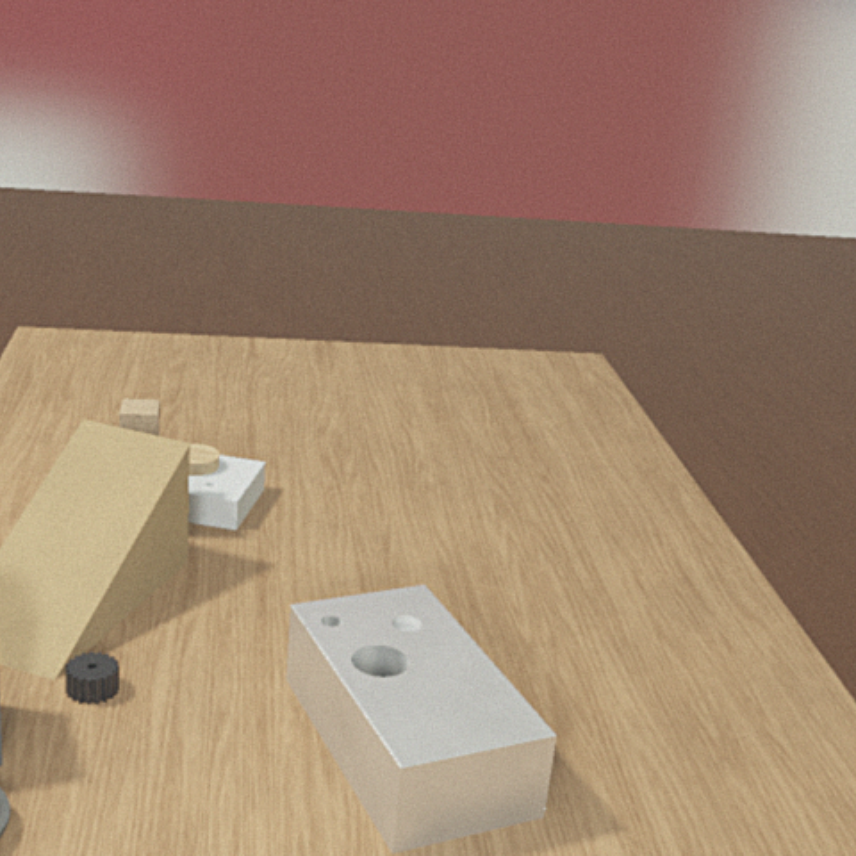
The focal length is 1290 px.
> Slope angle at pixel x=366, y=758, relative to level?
90 degrees
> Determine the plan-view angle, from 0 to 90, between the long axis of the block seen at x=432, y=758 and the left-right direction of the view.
65 degrees
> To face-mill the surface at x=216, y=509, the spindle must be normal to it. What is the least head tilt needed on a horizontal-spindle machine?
0 degrees
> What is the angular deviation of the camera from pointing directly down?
68 degrees
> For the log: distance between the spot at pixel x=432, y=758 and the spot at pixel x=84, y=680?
231 millimetres
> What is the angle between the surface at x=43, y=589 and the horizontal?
29 degrees
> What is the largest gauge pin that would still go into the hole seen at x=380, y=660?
34 millimetres
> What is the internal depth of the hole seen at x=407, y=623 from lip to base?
5 millimetres
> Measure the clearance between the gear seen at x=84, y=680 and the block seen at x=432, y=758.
103 millimetres
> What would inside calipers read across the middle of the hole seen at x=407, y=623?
18 millimetres
